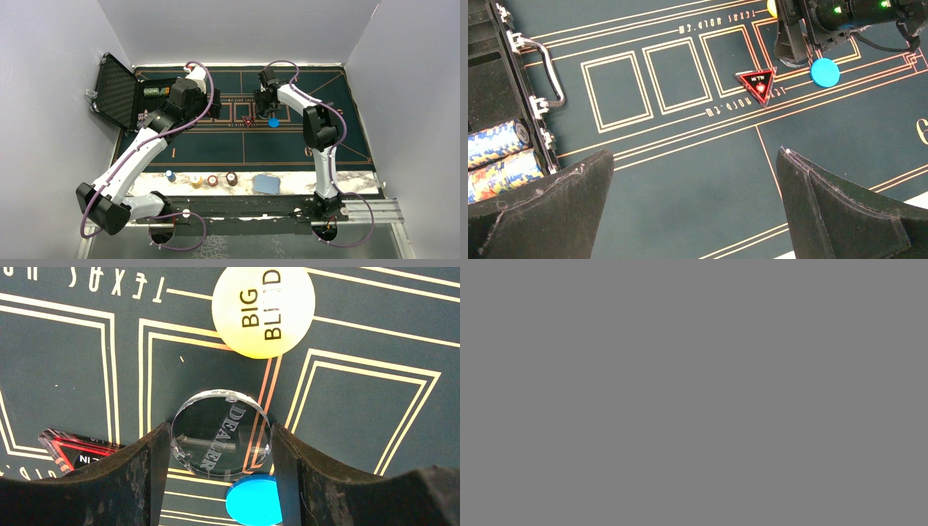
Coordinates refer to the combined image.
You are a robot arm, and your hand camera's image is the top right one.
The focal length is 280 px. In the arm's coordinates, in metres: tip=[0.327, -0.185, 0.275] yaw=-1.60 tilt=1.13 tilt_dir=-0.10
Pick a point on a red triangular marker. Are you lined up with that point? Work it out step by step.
Red triangular marker: pixel (760, 84)
Spot straight below the gripper: (675, 178)
Offset right in the image: about 0.126 m
Offset up in the image: about 0.142 m
Image right, in the arm's axes = (cos(yaw), sin(yaw)) = (cos(-1.60), sin(-1.60)) = (-0.029, -1.000)
Image up, in the arm's axes = (-sin(yaw), cos(yaw)) = (1.000, -0.029)
Move = offset right * image right + offset up * image up = 0.126 * (-0.029, -1.000) + 0.142 * (1.000, -0.029) = (0.138, -0.130) m
Goal = tip + move = (0.327, -0.185) + (0.138, -0.130) = (0.465, -0.315) m
Length of the move = sqrt(0.138^2 + (-0.130)^2) = 0.190 m
Lined up (within 0.02 m)? 0.190 >= 0.02, so no
